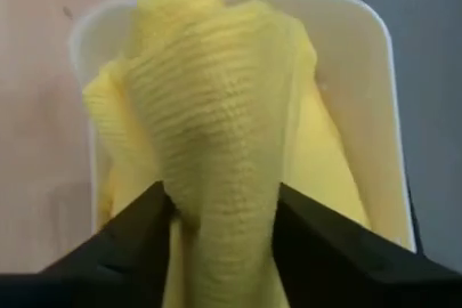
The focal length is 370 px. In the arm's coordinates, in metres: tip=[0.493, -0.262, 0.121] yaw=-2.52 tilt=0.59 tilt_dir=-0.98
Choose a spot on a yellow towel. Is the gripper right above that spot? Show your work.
Yellow towel: pixel (217, 195)
Where the gripper would land: (220, 197)
Offset right in the image ≈ -0.003 m
Offset up in the image ≈ 0.000 m
Image right, in the arm's axes = (cos(yaw), sin(yaw)) = (cos(-2.52), sin(-2.52)) = (-0.813, -0.582)
Image up, in the arm's axes = (-sin(yaw), cos(yaw)) = (0.582, -0.813)
Move = offset right * image right + offset up * image up = -0.003 * (-0.813, -0.582) + 0.000 * (0.582, -0.813) = (0.002, 0.002) m
Target = tip + move = (0.493, -0.262) + (0.002, 0.002) = (0.495, -0.260) m
Distance to move = sqrt(0.002^2 + 0.002^2) = 0.003 m
Lined up (within 0.02 m)? 0.003 < 0.02, so yes
